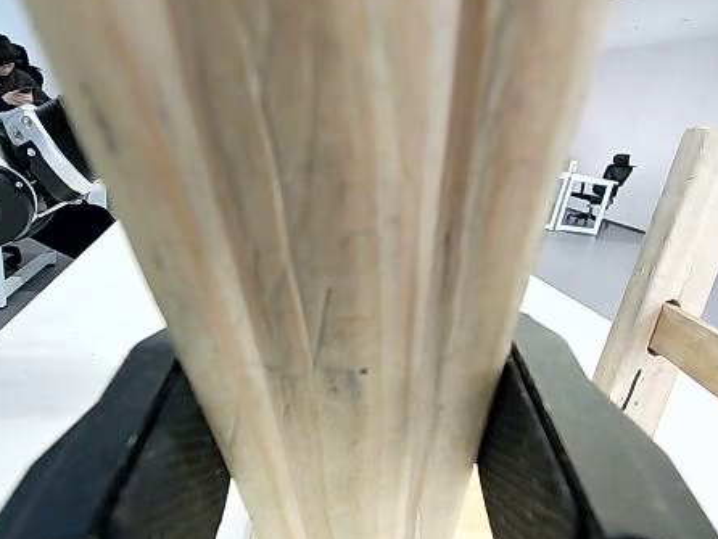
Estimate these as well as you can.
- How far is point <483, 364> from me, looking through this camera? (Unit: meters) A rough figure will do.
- 0.06 meters
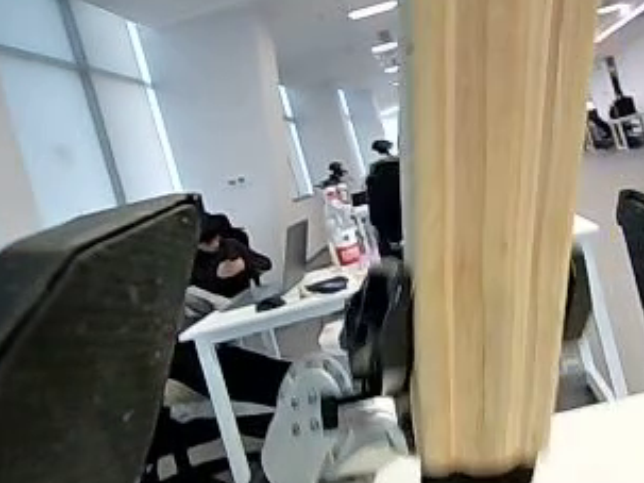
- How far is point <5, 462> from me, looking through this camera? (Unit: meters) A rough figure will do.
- 0.07 meters
